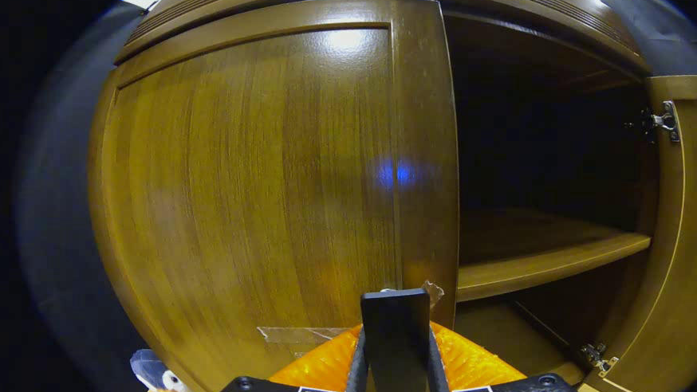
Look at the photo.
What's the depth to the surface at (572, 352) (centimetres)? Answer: The surface at (572, 352) sits 20.4 cm from the camera.
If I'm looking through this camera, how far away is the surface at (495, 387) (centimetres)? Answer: From the viewpoint of this photo, the surface at (495, 387) is 4.8 cm away.
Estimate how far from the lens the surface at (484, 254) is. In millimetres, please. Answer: The surface at (484, 254) appears at a camera distance of 168 mm.
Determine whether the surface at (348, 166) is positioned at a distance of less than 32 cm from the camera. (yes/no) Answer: Yes
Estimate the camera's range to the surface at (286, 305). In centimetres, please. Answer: The surface at (286, 305) is at a depth of 14.2 cm.
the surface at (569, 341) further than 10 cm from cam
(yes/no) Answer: Yes
